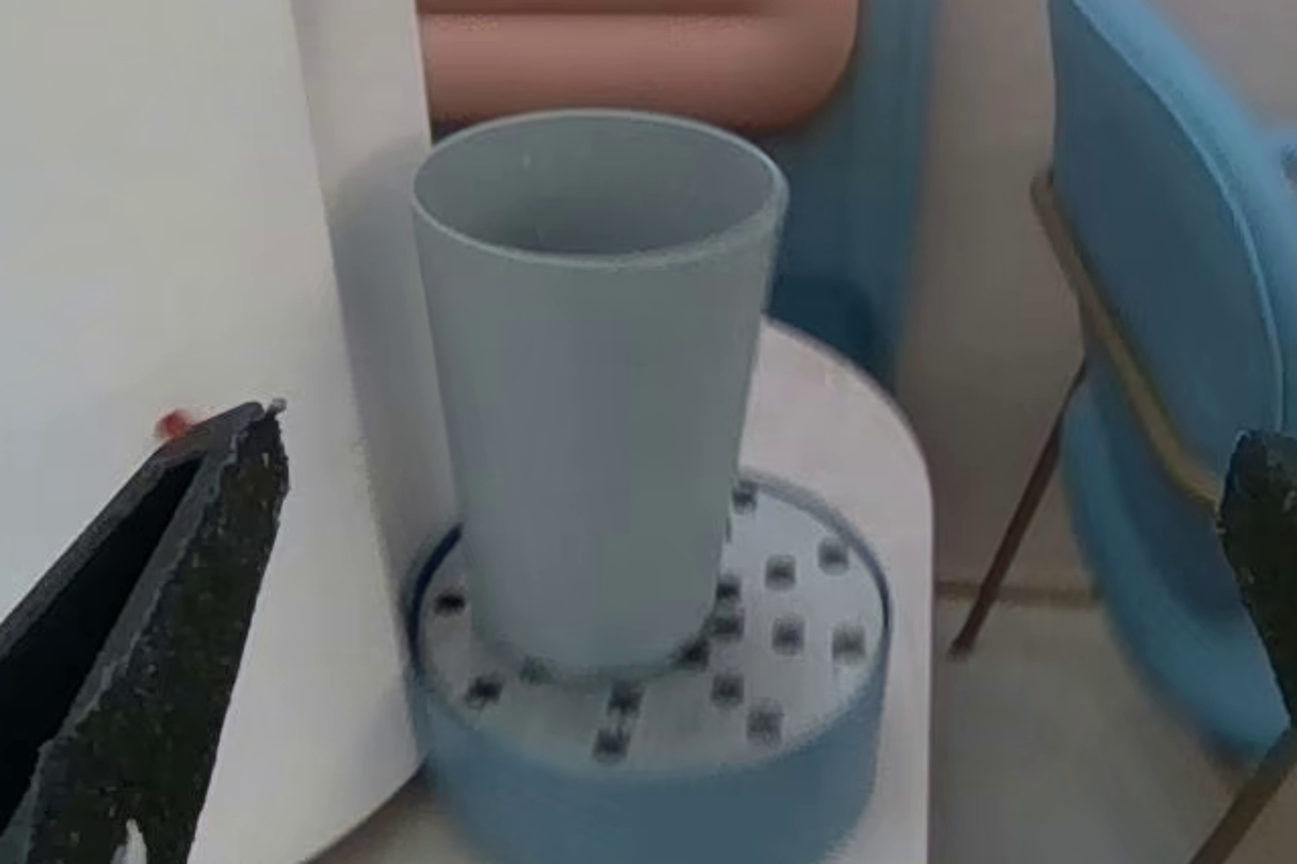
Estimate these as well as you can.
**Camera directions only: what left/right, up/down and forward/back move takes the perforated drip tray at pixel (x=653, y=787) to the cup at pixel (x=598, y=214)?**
0.013 metres to the left, then 0.134 metres up, then 0.020 metres forward

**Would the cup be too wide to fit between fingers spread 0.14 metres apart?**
nope

